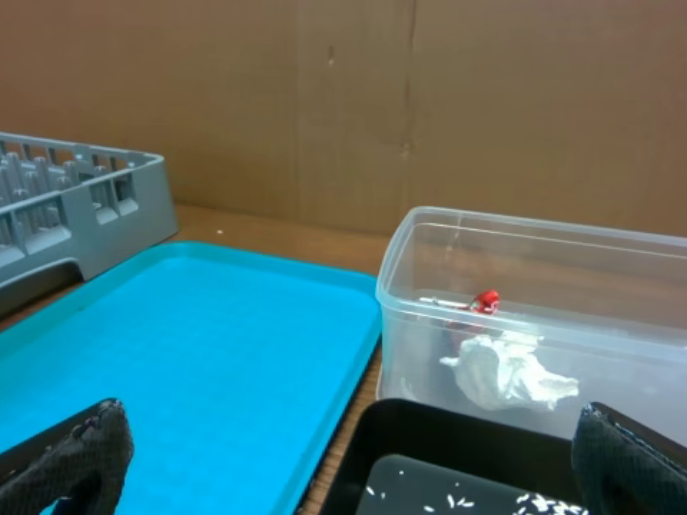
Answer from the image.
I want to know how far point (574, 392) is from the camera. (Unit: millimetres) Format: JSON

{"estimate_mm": 283}

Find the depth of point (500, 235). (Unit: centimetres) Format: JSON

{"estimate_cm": 43.7}

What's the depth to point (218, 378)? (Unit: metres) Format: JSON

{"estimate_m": 0.374}

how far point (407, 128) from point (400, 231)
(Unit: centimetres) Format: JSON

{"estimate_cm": 23.9}

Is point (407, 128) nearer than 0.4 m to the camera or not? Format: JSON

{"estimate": false}

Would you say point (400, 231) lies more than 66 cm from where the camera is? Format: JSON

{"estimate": false}

